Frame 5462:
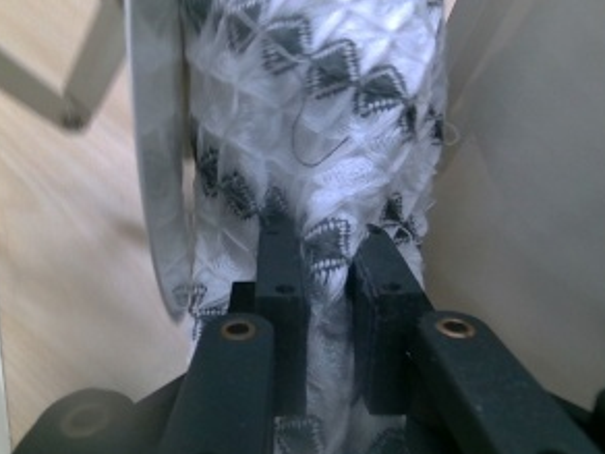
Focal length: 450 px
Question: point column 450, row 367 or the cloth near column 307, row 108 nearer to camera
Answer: point column 450, row 367

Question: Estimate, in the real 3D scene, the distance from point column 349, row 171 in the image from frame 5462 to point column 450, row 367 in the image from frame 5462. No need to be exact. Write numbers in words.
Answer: five centimetres

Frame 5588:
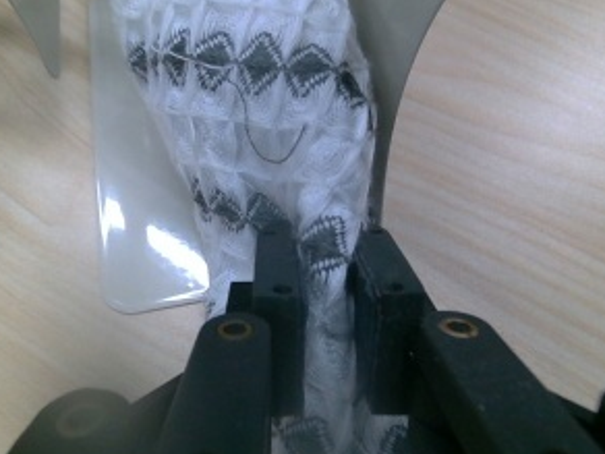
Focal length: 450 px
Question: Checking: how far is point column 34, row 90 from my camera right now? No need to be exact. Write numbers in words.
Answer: sixteen centimetres

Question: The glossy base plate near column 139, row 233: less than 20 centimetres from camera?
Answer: yes

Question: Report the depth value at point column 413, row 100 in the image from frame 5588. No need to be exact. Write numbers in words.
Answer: seventeen centimetres

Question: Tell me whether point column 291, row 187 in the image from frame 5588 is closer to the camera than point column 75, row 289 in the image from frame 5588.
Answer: yes

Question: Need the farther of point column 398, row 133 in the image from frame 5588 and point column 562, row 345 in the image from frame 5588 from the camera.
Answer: point column 398, row 133 in the image from frame 5588

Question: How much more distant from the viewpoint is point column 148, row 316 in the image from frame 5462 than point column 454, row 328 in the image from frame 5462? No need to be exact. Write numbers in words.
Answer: eleven centimetres

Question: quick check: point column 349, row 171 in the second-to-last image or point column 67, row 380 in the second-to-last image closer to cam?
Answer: point column 349, row 171 in the second-to-last image

